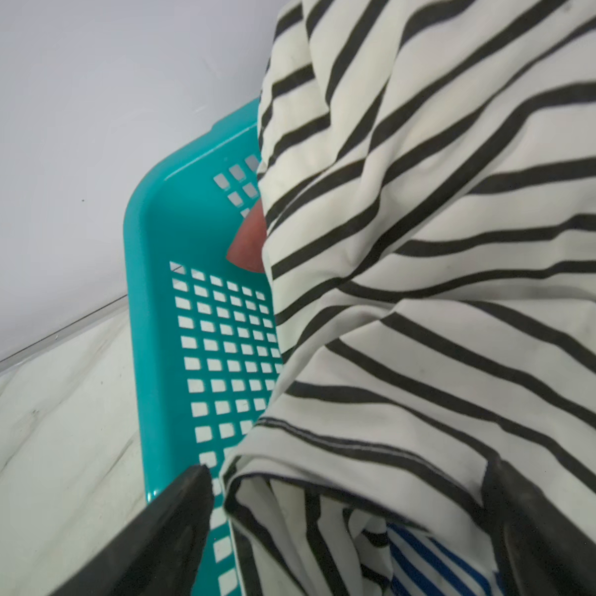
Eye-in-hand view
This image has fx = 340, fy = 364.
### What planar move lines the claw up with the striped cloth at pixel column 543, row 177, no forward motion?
right by 0.057 metres, up by 0.072 metres

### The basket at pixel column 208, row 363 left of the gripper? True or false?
true

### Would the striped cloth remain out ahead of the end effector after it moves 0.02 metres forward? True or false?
true

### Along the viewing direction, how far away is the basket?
0.167 metres

